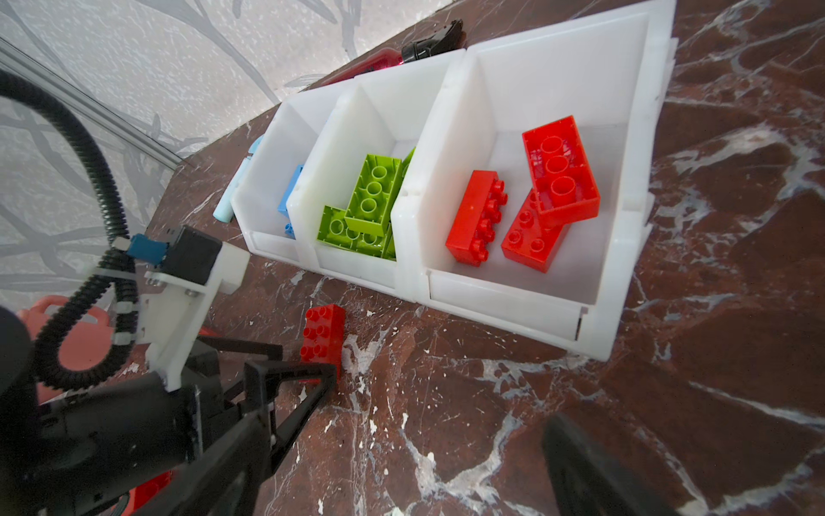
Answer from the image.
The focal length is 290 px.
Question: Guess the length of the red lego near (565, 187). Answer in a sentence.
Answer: The object referred to as the red lego near (565, 187) is roughly 6.7 cm long.

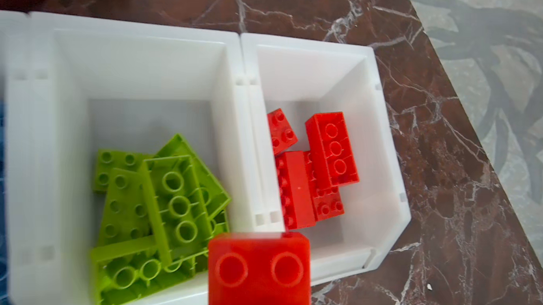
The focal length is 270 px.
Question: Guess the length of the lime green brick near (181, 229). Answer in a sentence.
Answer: The object referred to as the lime green brick near (181, 229) is roughly 6.4 cm long.

